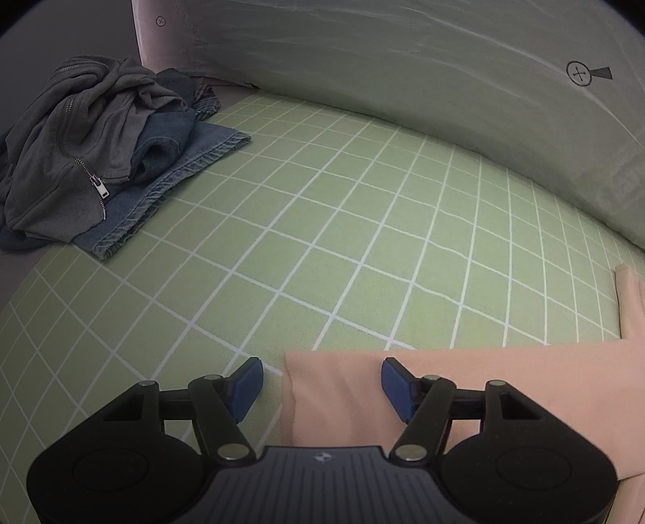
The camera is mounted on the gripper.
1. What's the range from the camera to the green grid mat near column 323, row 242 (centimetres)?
22.3
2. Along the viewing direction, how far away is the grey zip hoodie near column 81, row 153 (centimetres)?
21.1
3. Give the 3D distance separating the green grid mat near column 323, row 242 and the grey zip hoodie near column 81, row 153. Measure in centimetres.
27.3
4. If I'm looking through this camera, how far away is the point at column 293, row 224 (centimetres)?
23.3
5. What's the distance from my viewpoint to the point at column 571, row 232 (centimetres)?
25.8
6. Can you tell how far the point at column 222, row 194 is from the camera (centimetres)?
25.5
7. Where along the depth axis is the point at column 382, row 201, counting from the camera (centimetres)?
25.5
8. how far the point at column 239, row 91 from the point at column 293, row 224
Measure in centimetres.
38.8
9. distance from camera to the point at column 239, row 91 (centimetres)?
43.4
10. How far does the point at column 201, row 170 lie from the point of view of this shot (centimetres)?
28.0
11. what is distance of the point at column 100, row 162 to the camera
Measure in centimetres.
22.7
